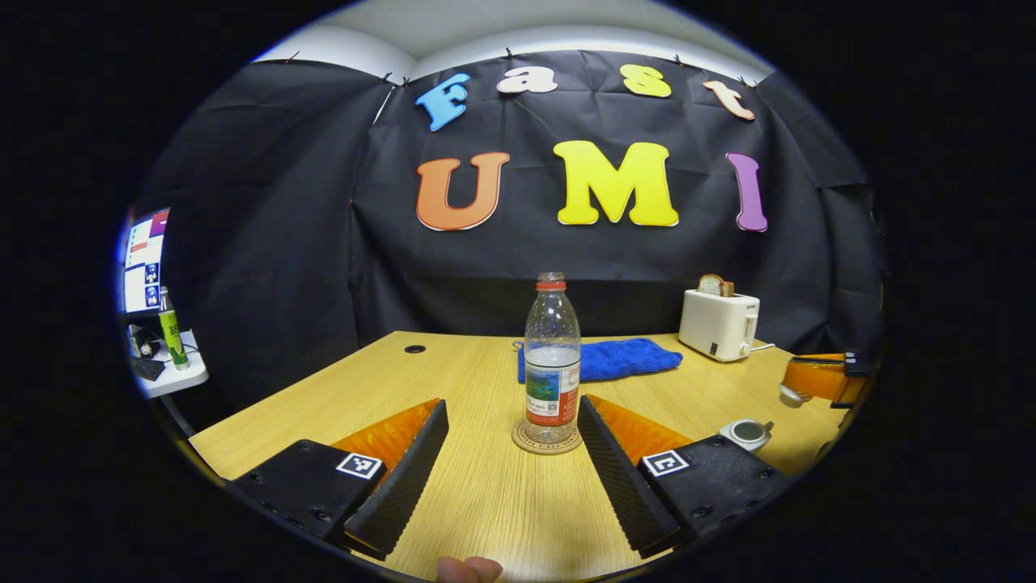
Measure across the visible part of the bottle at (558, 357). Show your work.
Actual span ≈ 5.1 cm
Opposite edges: (524, 357), (579, 357)
Apparent span = 579 − 524 = 55 px
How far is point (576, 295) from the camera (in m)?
0.633
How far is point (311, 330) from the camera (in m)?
0.567
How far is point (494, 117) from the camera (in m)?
0.625
